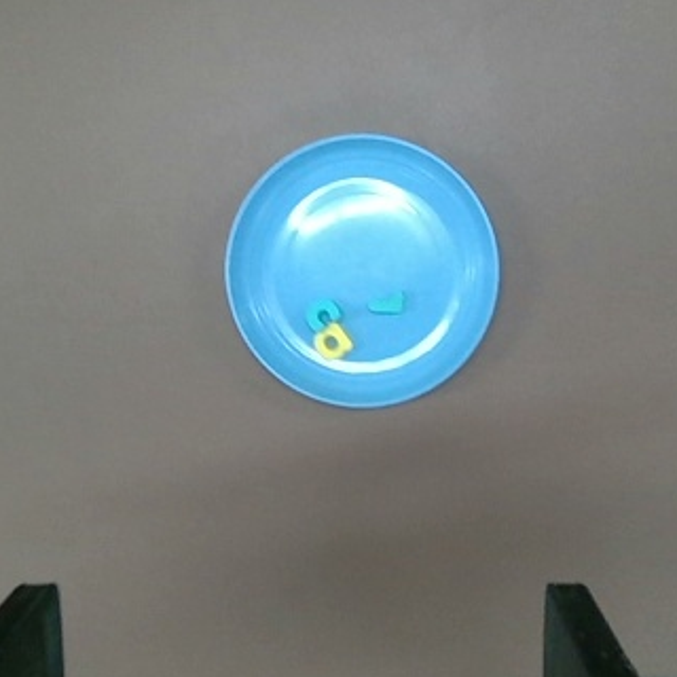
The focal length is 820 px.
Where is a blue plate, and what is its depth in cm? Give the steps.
Location: (362, 229)
Edges: (227, 271), (498, 271)
Span in the image = 498 - 227 = 271 px
Real span ≈ 19.6 cm
Depth = focal length · real span / span in the image = 820 · 19.6 / 271 = 59.3 cm
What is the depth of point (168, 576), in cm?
63.5
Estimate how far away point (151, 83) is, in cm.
61.5
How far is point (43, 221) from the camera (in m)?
0.623
